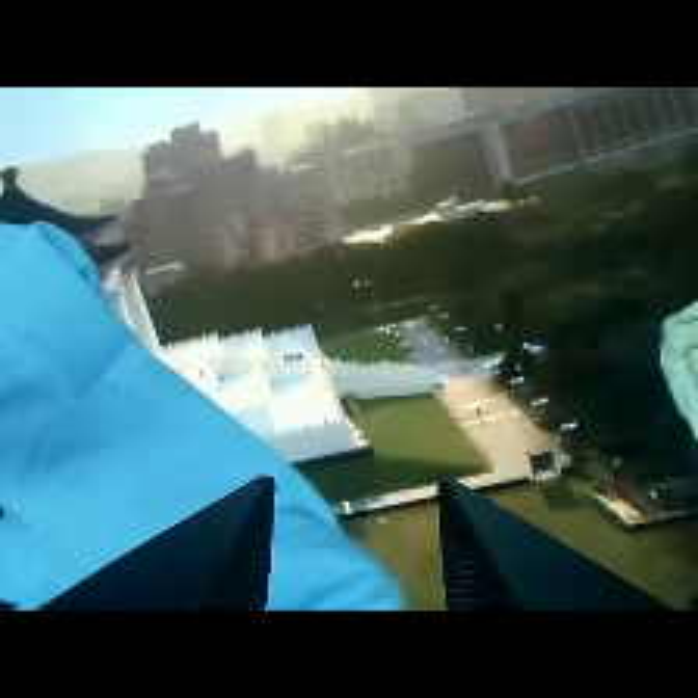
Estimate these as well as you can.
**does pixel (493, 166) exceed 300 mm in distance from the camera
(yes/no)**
yes

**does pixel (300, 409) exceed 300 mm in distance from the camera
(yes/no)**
yes

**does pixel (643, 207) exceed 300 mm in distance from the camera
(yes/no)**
yes

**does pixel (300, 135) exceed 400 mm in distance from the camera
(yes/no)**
yes

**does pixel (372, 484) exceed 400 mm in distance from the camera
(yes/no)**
yes

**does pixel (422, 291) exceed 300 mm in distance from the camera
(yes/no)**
yes

